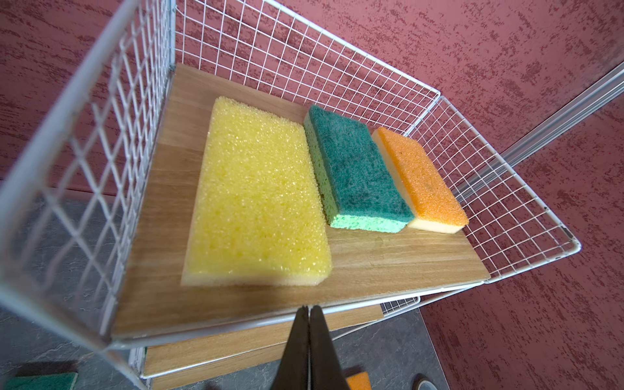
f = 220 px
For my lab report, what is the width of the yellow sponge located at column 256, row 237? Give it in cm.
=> Close to 6.7 centimeters.
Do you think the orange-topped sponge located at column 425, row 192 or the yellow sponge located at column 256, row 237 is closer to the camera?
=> The yellow sponge is closer.
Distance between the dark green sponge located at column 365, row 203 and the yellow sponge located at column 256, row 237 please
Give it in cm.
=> That's roughly 8.3 centimeters.
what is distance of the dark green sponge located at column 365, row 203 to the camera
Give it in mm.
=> I'd estimate 154 millimeters.
